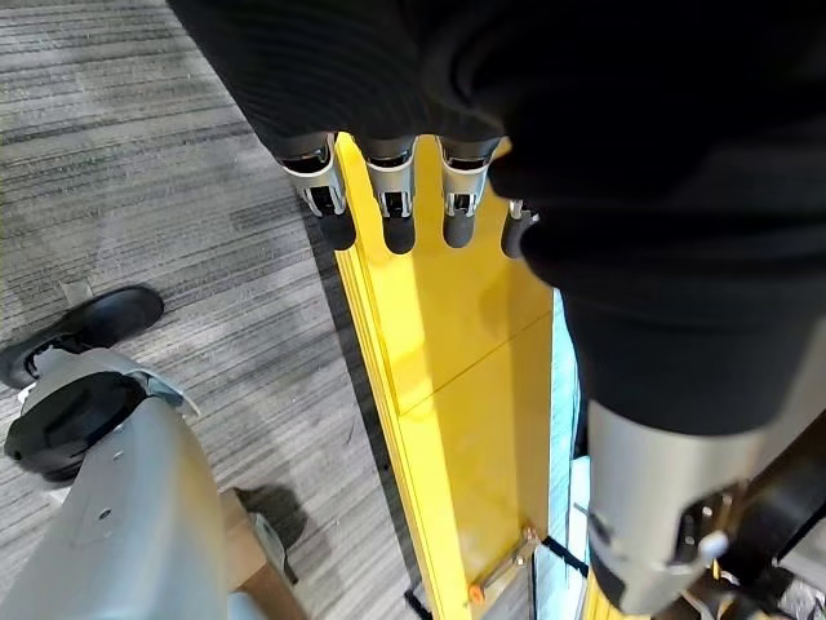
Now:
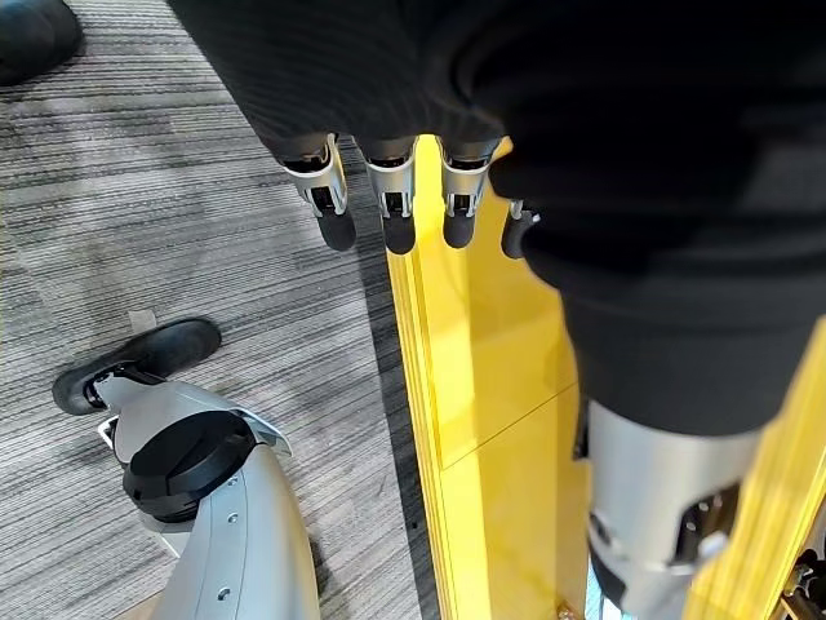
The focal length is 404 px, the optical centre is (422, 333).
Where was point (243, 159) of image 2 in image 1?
[162, 116]
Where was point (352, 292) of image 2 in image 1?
[299, 251]
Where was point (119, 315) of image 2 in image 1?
[51, 288]
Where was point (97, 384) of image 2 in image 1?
[36, 358]
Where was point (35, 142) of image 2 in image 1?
out of view
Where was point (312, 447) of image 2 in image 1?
[276, 404]
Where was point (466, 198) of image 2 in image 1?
on the gripper
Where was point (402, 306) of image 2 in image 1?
[344, 262]
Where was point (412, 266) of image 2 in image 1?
hidden
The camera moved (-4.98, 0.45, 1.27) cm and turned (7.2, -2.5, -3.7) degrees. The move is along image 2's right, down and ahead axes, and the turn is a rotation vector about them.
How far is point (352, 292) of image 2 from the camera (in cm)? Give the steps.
In image 1: (299, 251)
Lens distortion: small
Corrected for the turn = (299, 251) rotated by (-7.2, 2.5, 3.7) degrees = (324, 297)
Disparity in x = 324 - 352 = -28 px
Pixels from centre = 324 - 422 = -98 px
Depth = (focal length * move right - pixels from centre * move ahead) / disparity = (404 * (-4.98) - (-98) * 1.27) / (-28) = (-2011.92 - (-124.46)) / (-28) = -1887.46 / (-28) = 67.4 cm
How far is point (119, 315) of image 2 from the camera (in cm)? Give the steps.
In image 1: (51, 288)
Lens distortion: small
Corrected for the turn = (51, 288) rotated by (-7.2, 2.5, 3.7) degrees = (87, 317)
Disparity in x = 87 - 119 = -32 px
Pixels from centre = 87 - 422 = -335 px
Depth = (focal length * move right - pixels from centre * move ahead) / disparity = (404 * (-4.98) - (-335) * 1.27) / (-32) = (-2011.92 - (-425.45)) / (-32) = -1586.47 / (-32) = 49.6 cm
